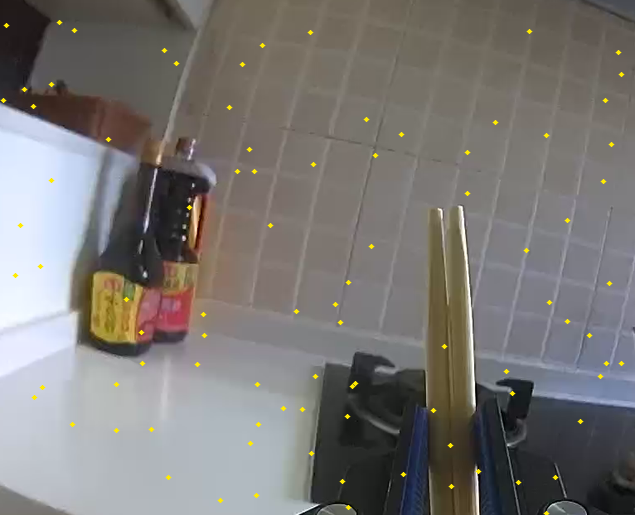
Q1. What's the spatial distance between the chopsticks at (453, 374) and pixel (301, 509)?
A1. About 268 mm.

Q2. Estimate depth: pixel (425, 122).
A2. About 847 mm.

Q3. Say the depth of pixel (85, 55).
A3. About 844 mm.

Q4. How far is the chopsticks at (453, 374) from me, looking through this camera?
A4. About 125 mm.

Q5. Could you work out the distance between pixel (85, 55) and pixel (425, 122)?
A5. About 653 mm.

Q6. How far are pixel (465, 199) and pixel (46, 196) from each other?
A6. About 653 mm.

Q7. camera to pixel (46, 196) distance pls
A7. About 526 mm.

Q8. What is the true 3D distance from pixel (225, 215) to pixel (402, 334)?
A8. About 368 mm.

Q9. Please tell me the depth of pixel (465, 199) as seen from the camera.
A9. About 848 mm.

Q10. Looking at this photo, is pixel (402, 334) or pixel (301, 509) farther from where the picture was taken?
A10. Pixel (402, 334).

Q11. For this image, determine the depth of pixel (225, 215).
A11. About 870 mm.

